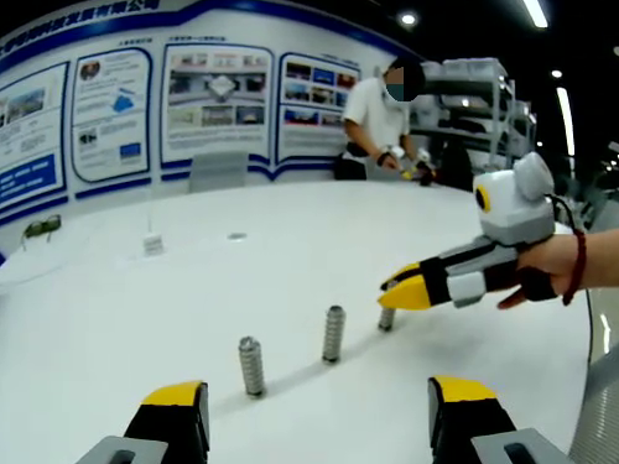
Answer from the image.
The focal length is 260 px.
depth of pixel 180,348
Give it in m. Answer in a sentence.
That's 0.22 meters.
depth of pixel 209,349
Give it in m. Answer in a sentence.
That's 0.22 meters.
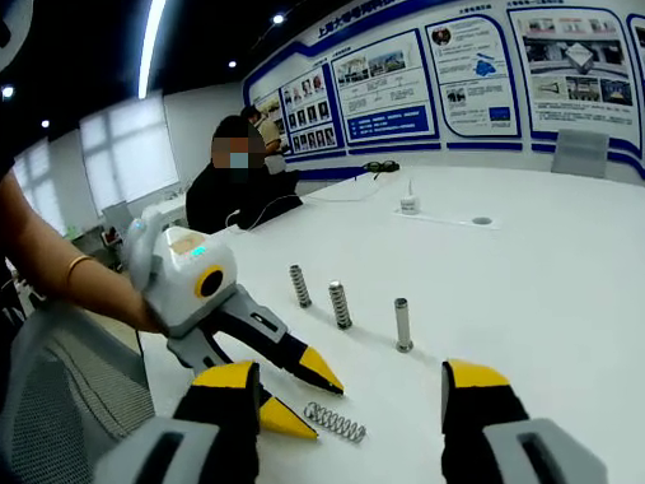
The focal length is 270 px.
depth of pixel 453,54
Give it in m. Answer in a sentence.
That's 1.61 meters.
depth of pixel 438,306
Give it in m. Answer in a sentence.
That's 0.28 meters.
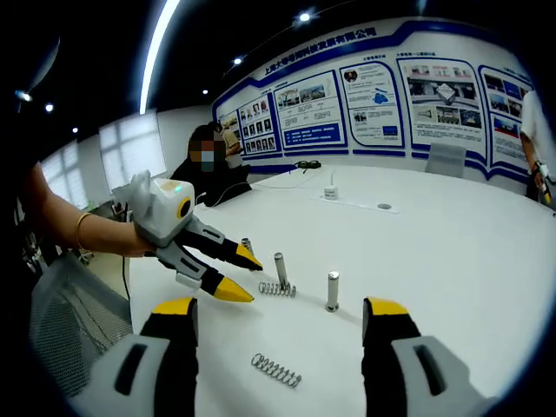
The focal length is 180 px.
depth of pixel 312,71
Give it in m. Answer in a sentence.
That's 1.96 meters.
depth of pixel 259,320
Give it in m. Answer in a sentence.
That's 0.20 meters.
